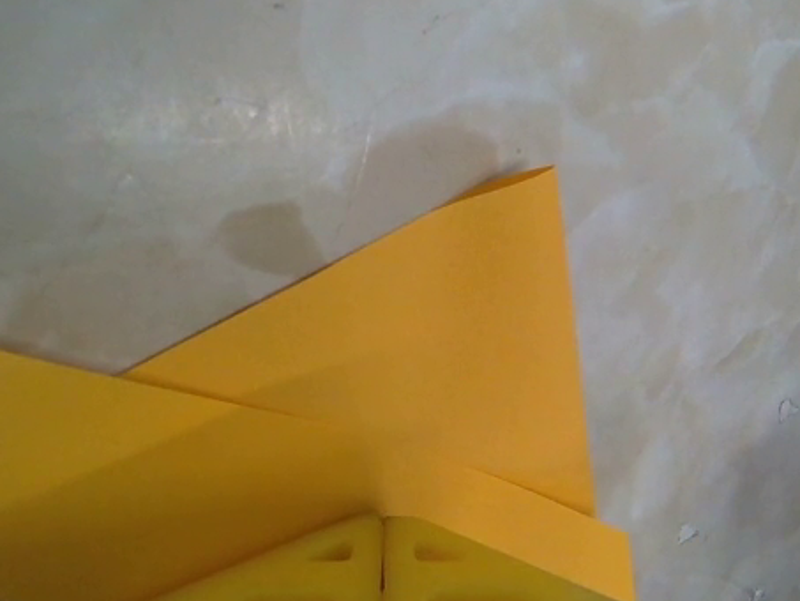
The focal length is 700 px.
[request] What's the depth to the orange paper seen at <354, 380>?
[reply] 8.2 centimetres
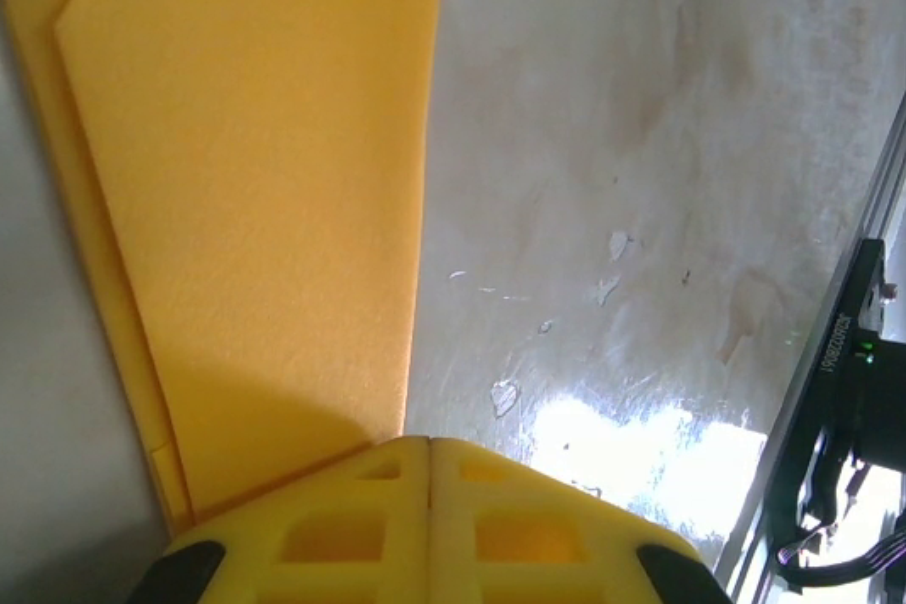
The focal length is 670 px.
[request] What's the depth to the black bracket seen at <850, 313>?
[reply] 33.8 centimetres
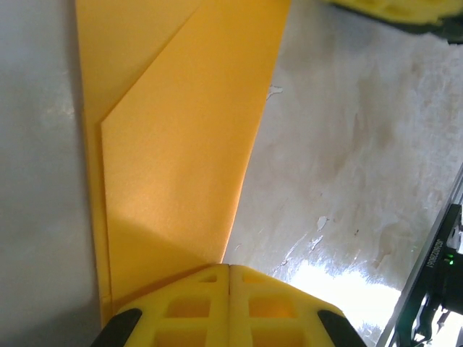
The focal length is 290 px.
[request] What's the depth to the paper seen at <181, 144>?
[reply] 8.2 centimetres
